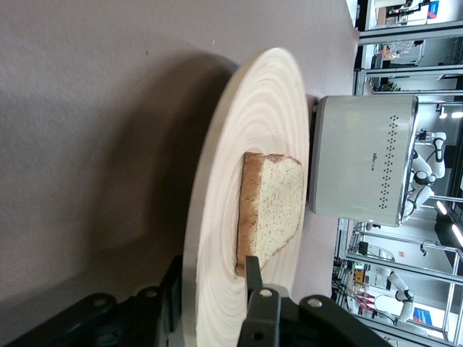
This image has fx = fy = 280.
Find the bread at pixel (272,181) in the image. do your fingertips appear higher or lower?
lower

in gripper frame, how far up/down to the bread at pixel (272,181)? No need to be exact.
up: 5 centimetres

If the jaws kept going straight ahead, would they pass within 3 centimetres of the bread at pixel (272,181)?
no

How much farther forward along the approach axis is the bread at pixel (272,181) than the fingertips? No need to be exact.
10 centimetres

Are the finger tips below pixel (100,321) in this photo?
no

